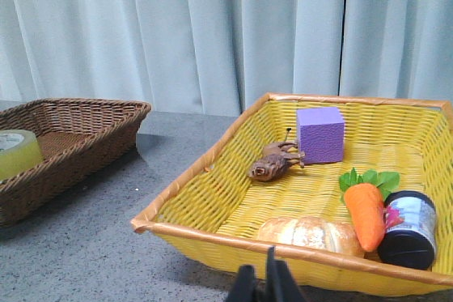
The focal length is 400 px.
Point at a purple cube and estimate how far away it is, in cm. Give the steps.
Pixel: (320, 125)
Opposite edges: (320, 108), (320, 163)
Span in the image = 163 - 108 = 55 px
Physical span ~ 8.1 cm
Distance from the camera = focal length * physical span / span in the image = 400 * 8.1 / 55 = 58.9 cm
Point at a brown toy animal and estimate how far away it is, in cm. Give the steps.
Pixel: (277, 159)
Opposite edges: (248, 171), (294, 152)
Span in the image = sqrt((294 - 248)**2 + (171 - 152)**2) = 50 px
Physical span ~ 6.7 cm
Distance from the camera = focal length * physical span / span in the image = 400 * 6.7 / 50 = 53.6 cm
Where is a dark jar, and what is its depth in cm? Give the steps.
Pixel: (408, 246)
Opposite edges: (387, 225), (433, 232)
Span in the image = sqrt((433 - 387)**2 + (232 - 225)**2) = 47 px
Physical span ~ 4.0 cm
Distance from the camera = focal length * physical span / span in the image = 400 * 4.0 / 47 = 34.0 cm
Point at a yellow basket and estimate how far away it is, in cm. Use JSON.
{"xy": [211, 212], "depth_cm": 44.2}
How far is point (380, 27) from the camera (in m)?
0.682
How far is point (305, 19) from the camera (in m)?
0.691
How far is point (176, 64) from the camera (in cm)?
80.6
